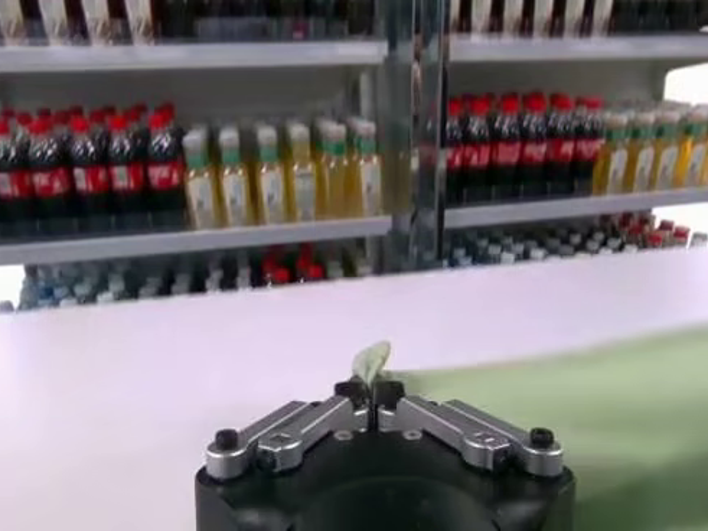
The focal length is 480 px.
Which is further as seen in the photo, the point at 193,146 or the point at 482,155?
the point at 482,155

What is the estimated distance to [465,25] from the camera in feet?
3.42

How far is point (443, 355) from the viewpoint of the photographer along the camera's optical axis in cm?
38.2

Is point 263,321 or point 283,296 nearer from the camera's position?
point 263,321

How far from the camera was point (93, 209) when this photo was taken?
945 mm

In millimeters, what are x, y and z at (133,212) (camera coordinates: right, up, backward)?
(-455, 108, -966)

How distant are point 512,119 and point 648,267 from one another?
64.0 centimetres

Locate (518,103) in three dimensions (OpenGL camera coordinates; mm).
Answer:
(371, 366, -1090)

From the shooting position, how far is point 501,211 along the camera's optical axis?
1121 mm

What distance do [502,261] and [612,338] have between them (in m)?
0.80

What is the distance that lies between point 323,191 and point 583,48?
0.66 meters

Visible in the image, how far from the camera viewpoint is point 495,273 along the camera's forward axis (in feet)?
1.77

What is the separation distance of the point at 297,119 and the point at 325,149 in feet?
0.70

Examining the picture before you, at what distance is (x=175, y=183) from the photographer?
966mm

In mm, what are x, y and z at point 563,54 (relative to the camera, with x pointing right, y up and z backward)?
(463, 468, -1072)

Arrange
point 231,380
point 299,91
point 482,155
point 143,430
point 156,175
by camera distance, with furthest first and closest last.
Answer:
point 299,91
point 482,155
point 156,175
point 231,380
point 143,430

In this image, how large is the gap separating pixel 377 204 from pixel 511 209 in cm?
32.2

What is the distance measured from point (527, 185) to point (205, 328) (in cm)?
94.6

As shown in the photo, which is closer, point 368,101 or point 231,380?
point 231,380

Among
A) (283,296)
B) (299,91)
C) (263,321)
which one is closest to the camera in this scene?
(263,321)

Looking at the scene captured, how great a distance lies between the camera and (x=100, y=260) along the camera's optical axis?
1.18 m

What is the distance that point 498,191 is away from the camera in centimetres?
114.4

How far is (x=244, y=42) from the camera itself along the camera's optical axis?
0.94 metres
